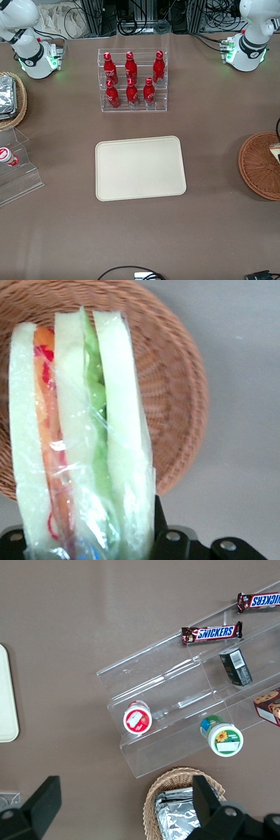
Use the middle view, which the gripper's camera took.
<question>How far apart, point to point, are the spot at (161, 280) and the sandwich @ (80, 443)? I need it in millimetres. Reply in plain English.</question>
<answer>The 3D distance between the spot at (161, 280) and the sandwich @ (80, 443) comes to 284 mm.</answer>
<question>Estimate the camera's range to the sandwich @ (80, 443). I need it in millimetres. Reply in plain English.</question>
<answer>The z-distance from the camera to the sandwich @ (80, 443) is 106 mm.</answer>
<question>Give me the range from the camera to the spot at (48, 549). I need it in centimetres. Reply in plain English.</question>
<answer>In this image, the depth of the spot at (48, 549) is roughly 10.3 cm.</answer>
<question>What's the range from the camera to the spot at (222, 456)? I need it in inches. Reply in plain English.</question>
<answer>Measured from the camera, the spot at (222, 456) is 16.6 in away.</answer>
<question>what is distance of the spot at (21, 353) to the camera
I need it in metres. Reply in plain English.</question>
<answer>From the viewpoint of this photo, the spot at (21, 353) is 0.114 m away.</answer>
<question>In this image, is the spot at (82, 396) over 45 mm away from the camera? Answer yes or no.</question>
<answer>yes</answer>
